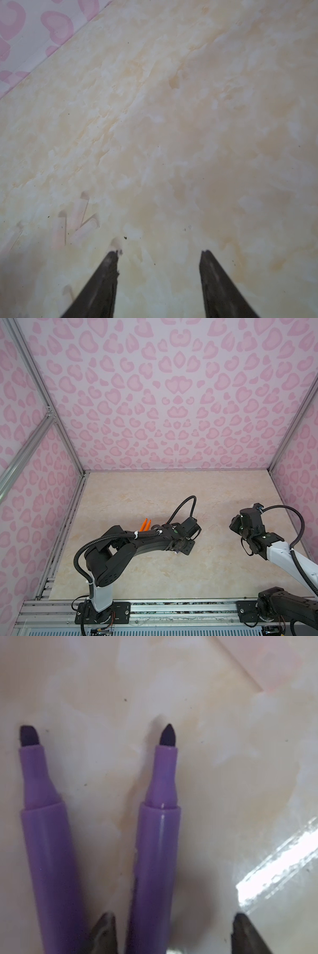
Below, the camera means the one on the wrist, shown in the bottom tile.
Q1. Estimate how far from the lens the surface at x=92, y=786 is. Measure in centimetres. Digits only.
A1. 10.8

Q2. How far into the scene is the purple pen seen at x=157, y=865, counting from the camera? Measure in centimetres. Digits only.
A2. 9.8

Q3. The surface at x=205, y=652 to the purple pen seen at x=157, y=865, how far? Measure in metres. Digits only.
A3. 0.073

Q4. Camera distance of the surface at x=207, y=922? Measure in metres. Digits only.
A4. 0.113

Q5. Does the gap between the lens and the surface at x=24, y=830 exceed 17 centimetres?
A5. no

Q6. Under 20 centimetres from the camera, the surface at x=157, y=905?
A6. yes

